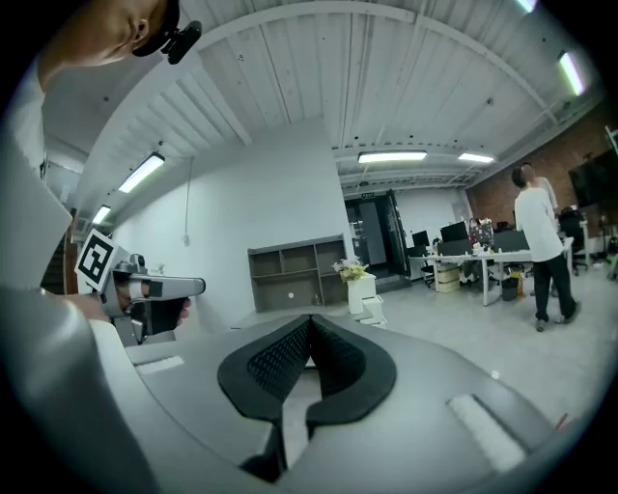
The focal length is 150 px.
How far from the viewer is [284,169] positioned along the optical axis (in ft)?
4.79

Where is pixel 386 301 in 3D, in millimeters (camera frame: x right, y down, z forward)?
(1608, 1228, 2789)

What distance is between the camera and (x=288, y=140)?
4.948 feet

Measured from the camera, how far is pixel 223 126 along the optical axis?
1379 mm

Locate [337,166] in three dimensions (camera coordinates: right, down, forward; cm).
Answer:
(52.3, -155.5, 268.8)

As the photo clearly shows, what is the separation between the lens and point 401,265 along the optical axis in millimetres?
3449

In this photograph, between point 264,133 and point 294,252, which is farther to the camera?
point 264,133

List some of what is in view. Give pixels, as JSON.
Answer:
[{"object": "desk", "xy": [512, 257]}]

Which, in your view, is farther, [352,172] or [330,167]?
[352,172]

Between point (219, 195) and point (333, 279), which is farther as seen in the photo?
point (219, 195)

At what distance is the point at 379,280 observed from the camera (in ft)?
12.31

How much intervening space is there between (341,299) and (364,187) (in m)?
3.26

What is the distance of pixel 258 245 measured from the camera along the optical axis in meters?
1.39

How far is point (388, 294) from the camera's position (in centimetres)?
319.9

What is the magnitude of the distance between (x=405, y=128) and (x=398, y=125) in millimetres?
164

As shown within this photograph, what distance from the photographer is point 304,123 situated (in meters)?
1.53

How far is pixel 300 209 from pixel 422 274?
408.6 centimetres

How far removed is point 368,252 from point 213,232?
3.71 metres
